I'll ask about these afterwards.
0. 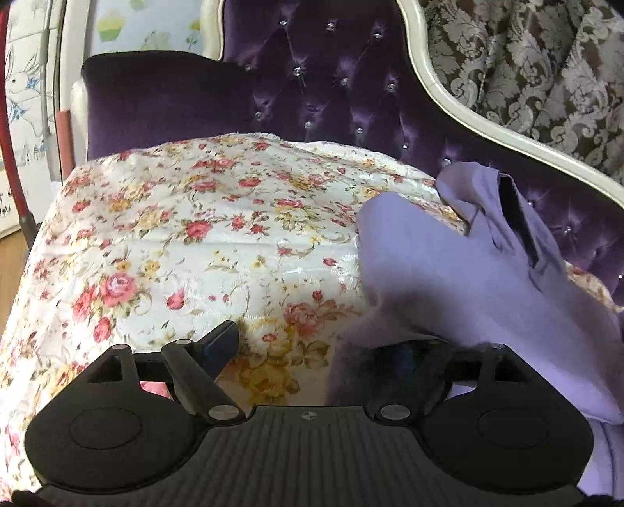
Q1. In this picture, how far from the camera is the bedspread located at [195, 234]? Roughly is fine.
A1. 20 centimeters from the camera.

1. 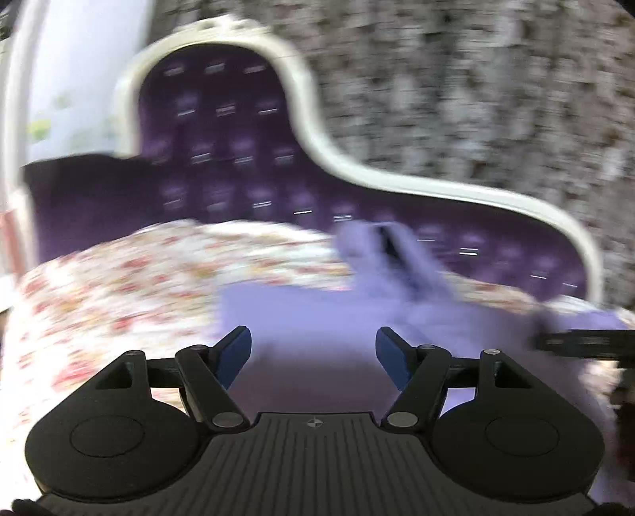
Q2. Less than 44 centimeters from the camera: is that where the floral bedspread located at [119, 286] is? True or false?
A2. True.

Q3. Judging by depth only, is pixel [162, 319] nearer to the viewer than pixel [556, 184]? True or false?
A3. True.

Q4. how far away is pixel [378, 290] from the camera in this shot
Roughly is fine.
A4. About 38 centimeters from the camera.

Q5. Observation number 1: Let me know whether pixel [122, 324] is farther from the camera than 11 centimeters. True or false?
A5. True.

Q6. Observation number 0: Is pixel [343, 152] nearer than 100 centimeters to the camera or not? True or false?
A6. True.

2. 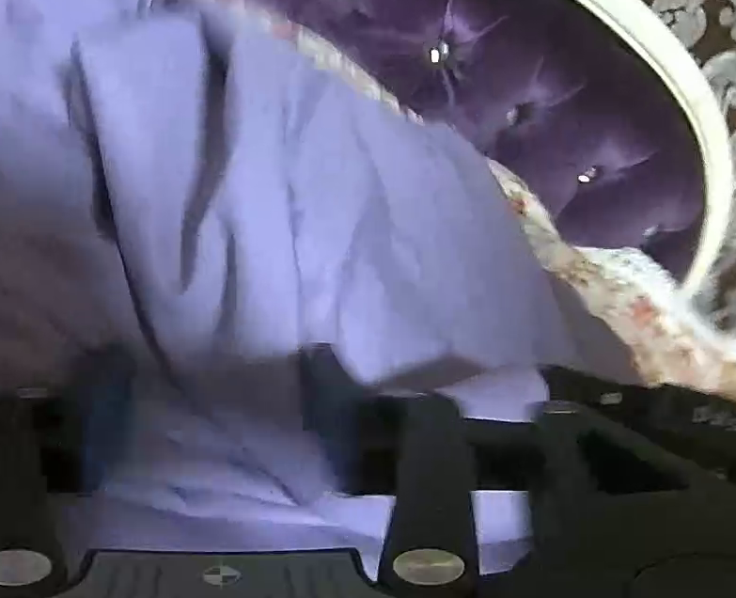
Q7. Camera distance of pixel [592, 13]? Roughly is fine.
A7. It's 54 centimeters away.

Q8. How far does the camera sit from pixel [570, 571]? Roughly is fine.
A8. Pixel [570, 571] sits about 7 centimeters away.

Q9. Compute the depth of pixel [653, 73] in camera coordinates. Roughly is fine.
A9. 57 centimeters.

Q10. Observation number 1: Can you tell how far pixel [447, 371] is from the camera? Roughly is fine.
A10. That's 8 centimeters.

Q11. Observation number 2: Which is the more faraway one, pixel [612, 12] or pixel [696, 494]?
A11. Probably pixel [612, 12].

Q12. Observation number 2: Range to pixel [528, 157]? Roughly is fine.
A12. I'd say 58 centimeters.

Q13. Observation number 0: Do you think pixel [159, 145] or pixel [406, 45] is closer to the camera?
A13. I'd say pixel [159, 145].

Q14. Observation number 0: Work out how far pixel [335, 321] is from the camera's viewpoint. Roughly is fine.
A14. It's roughly 16 centimeters from the lens.

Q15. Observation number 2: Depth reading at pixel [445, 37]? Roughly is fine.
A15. The depth is 52 centimeters.

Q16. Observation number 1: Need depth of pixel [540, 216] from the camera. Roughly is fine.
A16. About 48 centimeters.

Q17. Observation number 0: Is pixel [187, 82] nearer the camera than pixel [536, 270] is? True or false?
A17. False.

